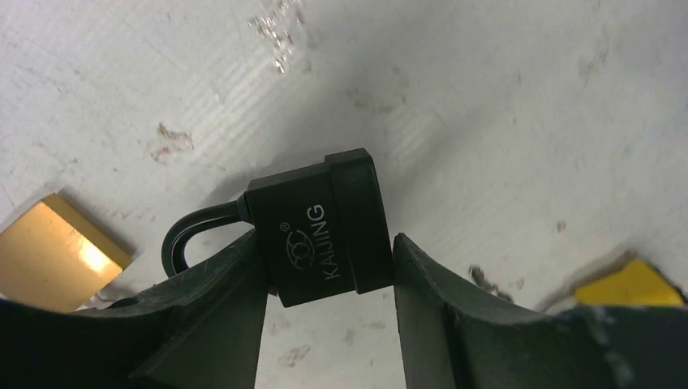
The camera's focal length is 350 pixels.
1. Under 0.2 meters from the camera, the black padlock at [320, 223]?
yes
2. how far is it the black padlock at [320, 223] to the bench at [503, 121]
Answer in meters. Round it. Answer in a sentence.
The Euclidean distance from the black padlock at [320, 223] to the bench at [503, 121] measures 0.09 meters.
3. For this image, determine the depth of the bench at [503, 121]. Answer in meters. Round it. Answer in a sentence.
The bench at [503, 121] is at a depth of 0.15 meters.
4. What's the camera depth reading for the spot at [305, 260] (meters)? Round it. Answer in a sentence.
Relative to the camera, the spot at [305, 260] sits at a depth of 0.13 meters.
5. Could you estimate how far the spot at [294, 339] is from the camera (meters)? Round it. Answer in a sentence.
Relative to the camera, the spot at [294, 339] sits at a depth of 0.20 meters.
6. Tell me how far into the scene the spot at [389, 266] sits, measured from the camera. Answer in meters. Round it. Answer in a sentence.
The estimated depth of the spot at [389, 266] from the camera is 0.13 meters.
